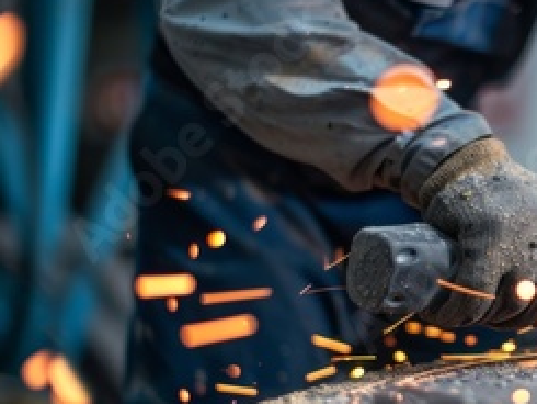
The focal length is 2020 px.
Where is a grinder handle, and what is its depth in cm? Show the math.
Location: (400, 268)
Edges: (347, 284), (454, 251)
Span in pixels = √((454 − 347)² + (284 − 251)²) = 112 px
Real span ≈ 7.5 cm
Distance = focal length × real span / span in pixels = 2020 × 7.5 / 112 = 135.3 cm
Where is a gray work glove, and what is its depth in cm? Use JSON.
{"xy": [509, 242], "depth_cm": 142.1}
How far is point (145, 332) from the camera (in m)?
1.871
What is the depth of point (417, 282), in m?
1.346
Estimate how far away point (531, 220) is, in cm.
143.8
